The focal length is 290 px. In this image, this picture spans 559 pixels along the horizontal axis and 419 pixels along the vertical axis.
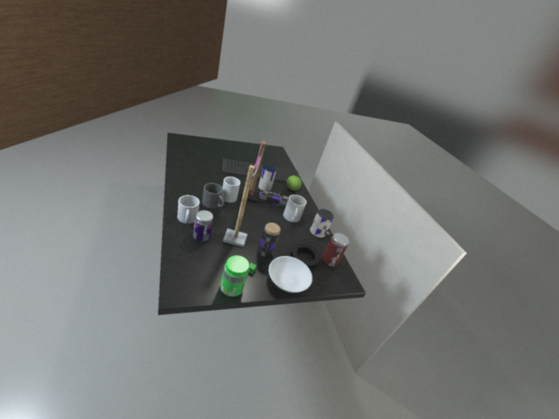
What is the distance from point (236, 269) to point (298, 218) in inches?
20.53

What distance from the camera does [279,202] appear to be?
4.543 feet

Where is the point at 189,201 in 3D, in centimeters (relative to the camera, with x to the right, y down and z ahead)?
(-36.4, -3.2, 117.1)

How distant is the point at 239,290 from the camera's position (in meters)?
0.922

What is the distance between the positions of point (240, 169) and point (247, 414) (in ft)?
3.891

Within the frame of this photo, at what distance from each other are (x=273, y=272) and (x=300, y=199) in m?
0.419

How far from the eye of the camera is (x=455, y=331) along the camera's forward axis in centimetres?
209.2

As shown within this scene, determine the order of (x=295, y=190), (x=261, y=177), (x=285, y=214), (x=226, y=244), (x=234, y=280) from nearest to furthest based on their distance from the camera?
(x=234, y=280) → (x=226, y=244) → (x=285, y=214) → (x=261, y=177) → (x=295, y=190)

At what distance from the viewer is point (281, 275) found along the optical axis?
41.56 inches

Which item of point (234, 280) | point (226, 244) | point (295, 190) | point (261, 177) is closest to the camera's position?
point (234, 280)

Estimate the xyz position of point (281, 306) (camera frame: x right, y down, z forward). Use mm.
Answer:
(16, 624, 1879)

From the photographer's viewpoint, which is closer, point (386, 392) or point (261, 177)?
point (261, 177)

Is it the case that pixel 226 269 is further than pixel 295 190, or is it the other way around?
pixel 295 190

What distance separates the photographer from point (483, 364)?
6.331 ft

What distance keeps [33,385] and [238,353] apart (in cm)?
89.0

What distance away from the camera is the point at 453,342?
2006 mm

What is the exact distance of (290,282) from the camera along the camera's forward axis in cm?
104.0

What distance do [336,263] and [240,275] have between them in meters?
0.440

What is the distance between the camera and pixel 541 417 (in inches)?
68.29

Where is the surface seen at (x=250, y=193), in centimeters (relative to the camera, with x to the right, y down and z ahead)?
(-13.7, -7.4, 137.9)

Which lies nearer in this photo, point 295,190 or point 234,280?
point 234,280

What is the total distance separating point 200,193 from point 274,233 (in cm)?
47.5

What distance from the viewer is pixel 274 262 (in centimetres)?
105.9
